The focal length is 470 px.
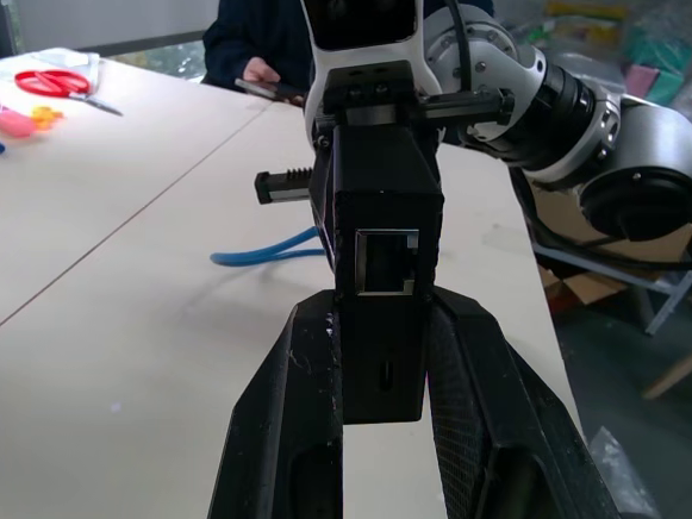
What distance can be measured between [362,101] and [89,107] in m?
0.55

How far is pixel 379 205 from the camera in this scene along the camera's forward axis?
3.47 inches

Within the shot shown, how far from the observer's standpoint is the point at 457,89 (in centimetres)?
23.8

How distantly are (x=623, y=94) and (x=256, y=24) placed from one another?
79.2 centimetres

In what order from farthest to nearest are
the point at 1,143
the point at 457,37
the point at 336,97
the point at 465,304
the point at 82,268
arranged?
1. the point at 1,143
2. the point at 82,268
3. the point at 457,37
4. the point at 336,97
5. the point at 465,304

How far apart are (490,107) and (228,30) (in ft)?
2.84

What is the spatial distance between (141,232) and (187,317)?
11.2 cm

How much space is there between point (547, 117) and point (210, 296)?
0.826 feet

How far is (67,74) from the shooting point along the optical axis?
633mm

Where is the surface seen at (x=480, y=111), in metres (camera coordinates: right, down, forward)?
(0.047, -0.052, 0.167)

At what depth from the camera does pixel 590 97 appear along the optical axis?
0.26 m

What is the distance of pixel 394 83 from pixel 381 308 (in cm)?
10.7

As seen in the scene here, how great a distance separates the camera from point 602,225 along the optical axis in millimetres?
286

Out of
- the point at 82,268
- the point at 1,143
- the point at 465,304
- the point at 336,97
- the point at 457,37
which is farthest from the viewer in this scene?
the point at 1,143

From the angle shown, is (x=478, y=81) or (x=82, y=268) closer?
(x=478, y=81)

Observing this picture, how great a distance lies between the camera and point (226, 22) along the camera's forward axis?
2.945 feet

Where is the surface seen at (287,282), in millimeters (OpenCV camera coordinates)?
(-47, 19, 376)

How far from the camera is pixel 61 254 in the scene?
35.3 centimetres

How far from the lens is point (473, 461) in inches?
2.47

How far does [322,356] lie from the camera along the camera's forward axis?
0.238 feet

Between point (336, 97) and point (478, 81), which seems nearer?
point (336, 97)

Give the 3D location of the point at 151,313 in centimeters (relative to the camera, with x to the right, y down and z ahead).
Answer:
(-13.5, 3.8, 32.4)
